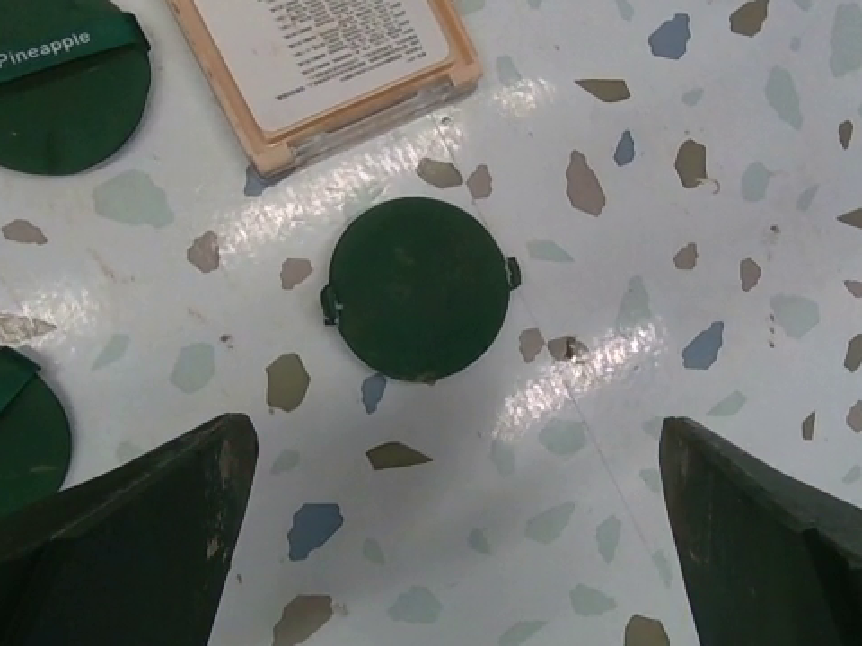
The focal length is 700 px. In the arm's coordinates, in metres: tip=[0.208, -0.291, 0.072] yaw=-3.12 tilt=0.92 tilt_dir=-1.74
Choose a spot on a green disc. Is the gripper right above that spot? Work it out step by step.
Green disc: at (421, 289)
Spot straight below the gripper: (414, 415)
Gap right in the picture ~ 0.001 m
Gap up in the picture ~ 0.037 m
Picture right, in the arm's axes = (cos(yaw), sin(yaw)) = (cos(-3.12), sin(-3.12)) = (-1.000, -0.022)
Picture up, in the arm's axes = (-sin(yaw), cos(yaw)) = (0.022, -1.000)
Move = gap right * picture right + gap up * picture up = 0.001 * (-1.000, -0.022) + 0.037 * (0.022, -1.000) = (0.000, -0.037) m
Goal = tip + move = (0.208, -0.291) + (0.000, -0.037) = (0.208, -0.328) m
Distance to move = sqrt(0.000**2 + (-0.037)**2) = 0.037 m
Lined up (within 0.02 m)? 0.037 >= 0.02, so no
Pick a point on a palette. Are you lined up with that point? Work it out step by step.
Palette: at (307, 20)
Spot straight below the gripper: (414, 415)
Gap right in the picture ~ -0.032 m
Gap up in the picture ~ 0.109 m
Picture right, in the arm's axes = (cos(yaw), sin(yaw)) = (cos(-3.12), sin(-3.12)) = (-1.000, -0.022)
Picture up, in the arm's axes = (-sin(yaw), cos(yaw)) = (0.022, -1.000)
Move = gap right * picture right + gap up * picture up = -0.032 * (-1.000, -0.022) + 0.109 * (0.022, -1.000) = (0.034, -0.108) m
Goal = tip + move = (0.208, -0.291) + (0.034, -0.108) = (0.242, -0.399) m
Distance to move = sqrt(0.034**2 + (-0.108)**2) = 0.113 m
Lined up (within 0.02 m)? 0.113 >= 0.02, so no
